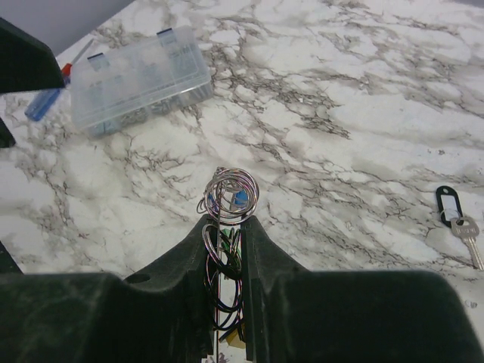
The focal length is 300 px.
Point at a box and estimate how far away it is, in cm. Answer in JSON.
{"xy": [126, 86], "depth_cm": 43.3}
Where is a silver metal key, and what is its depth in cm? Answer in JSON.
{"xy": [467, 231], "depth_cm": 29.3}
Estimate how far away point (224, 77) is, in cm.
46.1
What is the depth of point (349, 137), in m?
0.372
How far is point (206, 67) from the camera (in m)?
0.415
